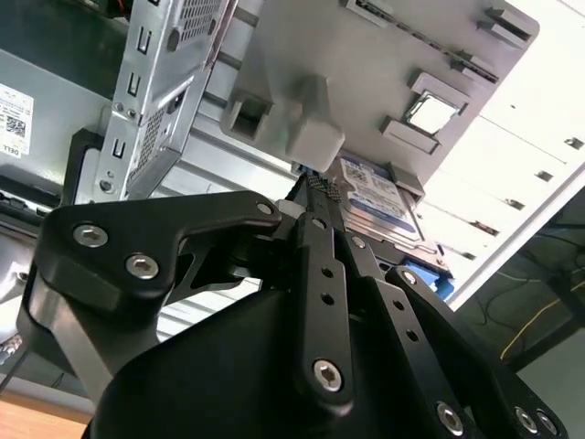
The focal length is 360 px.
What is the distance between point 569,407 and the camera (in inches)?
59.77

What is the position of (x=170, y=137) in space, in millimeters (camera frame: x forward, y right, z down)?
(357, -119, -79)

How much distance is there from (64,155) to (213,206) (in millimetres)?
163

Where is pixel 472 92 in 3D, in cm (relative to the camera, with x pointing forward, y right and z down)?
(32.7, 16.5, -11.4)

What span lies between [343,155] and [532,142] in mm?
195

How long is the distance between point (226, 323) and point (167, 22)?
14.7 cm

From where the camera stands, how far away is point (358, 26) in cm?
30.5

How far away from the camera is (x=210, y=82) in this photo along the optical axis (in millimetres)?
343

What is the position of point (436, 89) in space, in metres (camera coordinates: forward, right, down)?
(0.321, 0.130, -0.115)

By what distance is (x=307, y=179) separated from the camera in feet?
0.536

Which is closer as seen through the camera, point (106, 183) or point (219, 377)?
point (219, 377)

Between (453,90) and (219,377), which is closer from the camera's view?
(219,377)

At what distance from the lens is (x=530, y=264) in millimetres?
1437

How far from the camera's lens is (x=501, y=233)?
421mm

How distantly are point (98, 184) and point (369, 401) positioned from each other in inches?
7.72

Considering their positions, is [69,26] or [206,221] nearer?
[206,221]

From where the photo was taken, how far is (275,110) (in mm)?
348

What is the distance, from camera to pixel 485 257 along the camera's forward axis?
1.438 feet

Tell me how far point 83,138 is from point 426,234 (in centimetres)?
24.3

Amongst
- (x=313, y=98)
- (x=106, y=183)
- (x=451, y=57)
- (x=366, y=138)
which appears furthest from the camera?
(x=366, y=138)

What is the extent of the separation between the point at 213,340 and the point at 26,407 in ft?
6.204

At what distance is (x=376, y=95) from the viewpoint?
0.334 metres

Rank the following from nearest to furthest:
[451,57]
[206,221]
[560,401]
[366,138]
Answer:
[206,221] → [451,57] → [366,138] → [560,401]
